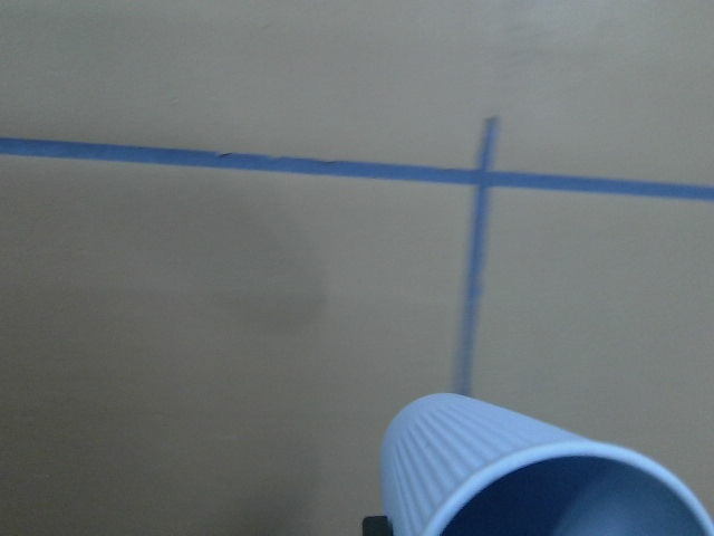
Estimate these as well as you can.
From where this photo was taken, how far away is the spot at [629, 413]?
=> The spot at [629, 413] is at a depth of 35.7 cm.
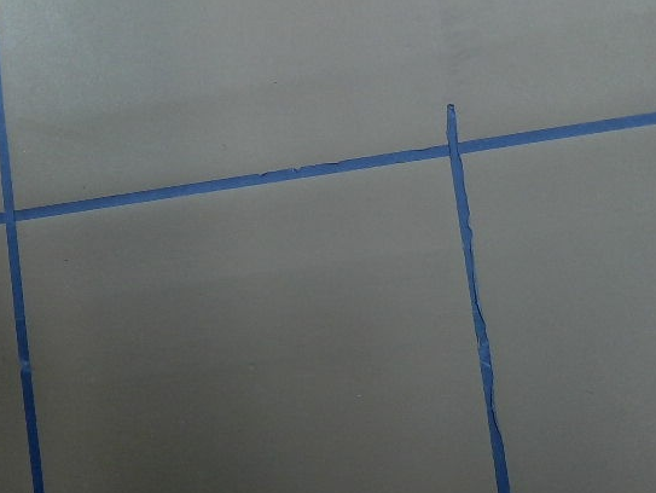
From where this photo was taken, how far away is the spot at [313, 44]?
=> The spot at [313, 44] is at a depth of 49.3 cm.
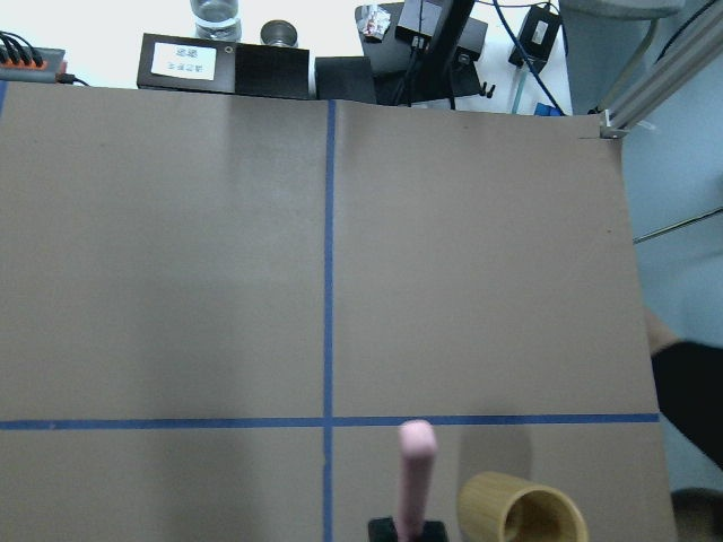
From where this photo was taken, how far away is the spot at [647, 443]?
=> The spot at [647, 443] is at a depth of 61.9 cm.
